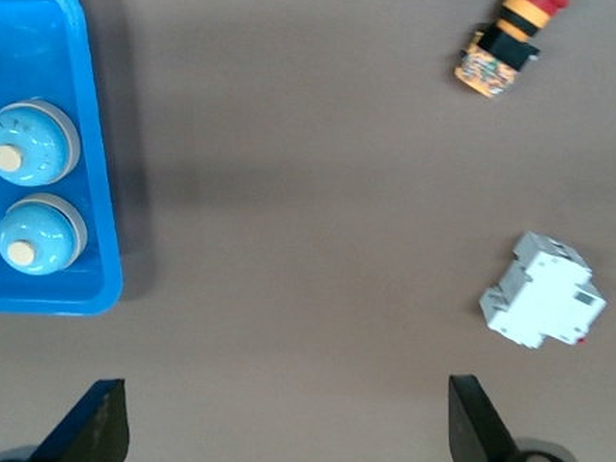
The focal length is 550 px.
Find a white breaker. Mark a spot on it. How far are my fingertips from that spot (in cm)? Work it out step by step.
Where the fingertips would meet: at (287, 387), depth: about 16.4 cm
White breaker: at (544, 298), depth: about 40.4 cm
Ahead = object depth - fingertip depth = 40.4 - 16.4 = 24.0 cm
Right of the fingertips: about 17.4 cm
Down from the fingertips: about 2.2 cm
Straight-line distance = sqrt(ahead^2 + right^2 + down^2) = sqrt(24.0^2 + 17.4^2 + 2.2^2) = 29.7 cm
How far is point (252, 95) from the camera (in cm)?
39.8
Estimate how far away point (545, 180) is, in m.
0.41
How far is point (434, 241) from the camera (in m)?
0.43
